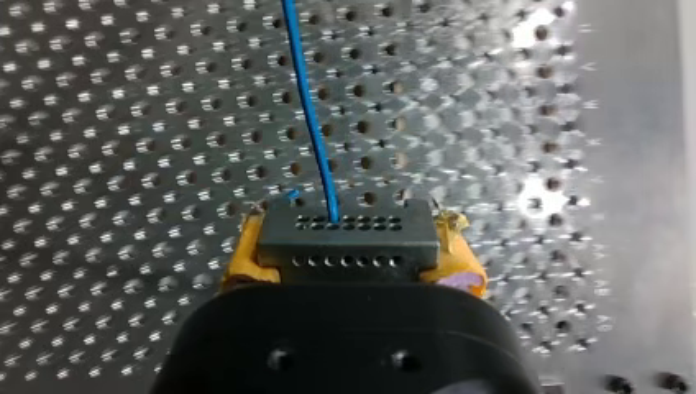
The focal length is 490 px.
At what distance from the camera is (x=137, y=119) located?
11.34 inches

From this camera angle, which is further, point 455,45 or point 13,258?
point 13,258

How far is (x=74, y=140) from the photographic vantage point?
292mm

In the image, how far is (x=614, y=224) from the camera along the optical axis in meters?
0.280

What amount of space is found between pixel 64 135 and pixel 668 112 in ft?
1.129

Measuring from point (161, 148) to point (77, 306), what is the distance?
0.111m

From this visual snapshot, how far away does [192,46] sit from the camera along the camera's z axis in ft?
0.926

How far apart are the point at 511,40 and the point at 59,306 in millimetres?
308

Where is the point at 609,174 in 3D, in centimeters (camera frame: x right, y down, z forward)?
(14.5, -2.0, 27.8)

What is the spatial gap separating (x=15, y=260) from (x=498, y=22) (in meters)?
0.315

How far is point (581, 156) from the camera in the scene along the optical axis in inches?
10.92

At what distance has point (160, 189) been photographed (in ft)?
0.956

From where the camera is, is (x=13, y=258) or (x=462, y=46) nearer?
(x=462, y=46)

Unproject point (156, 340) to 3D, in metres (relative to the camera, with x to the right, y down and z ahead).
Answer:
(-0.117, 0.079, 0.301)

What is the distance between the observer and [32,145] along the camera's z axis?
0.963ft

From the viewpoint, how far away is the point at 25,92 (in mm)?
291

